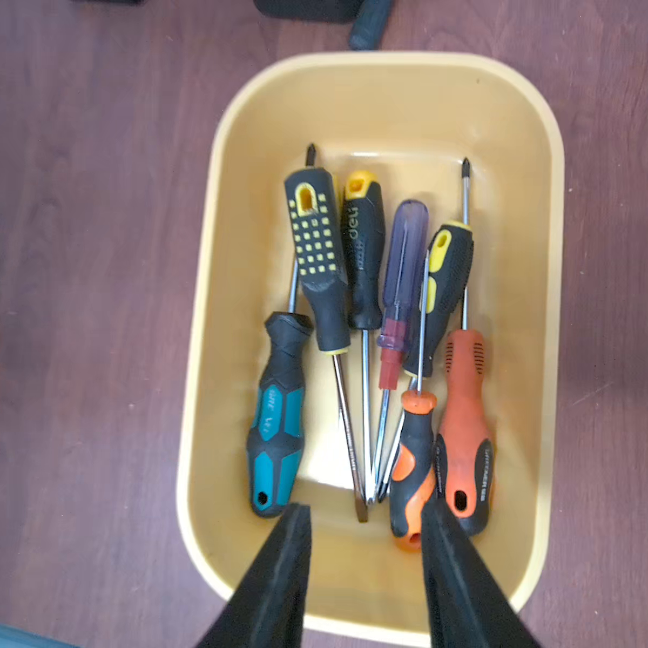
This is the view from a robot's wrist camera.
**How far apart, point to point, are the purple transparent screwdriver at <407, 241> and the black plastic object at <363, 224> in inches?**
1.1 in

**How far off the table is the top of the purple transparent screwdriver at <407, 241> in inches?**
0.9 in

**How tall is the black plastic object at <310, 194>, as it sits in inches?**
2.1 in

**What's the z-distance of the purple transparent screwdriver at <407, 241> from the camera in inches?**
8.3 in

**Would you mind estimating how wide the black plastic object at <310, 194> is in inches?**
0.9 in

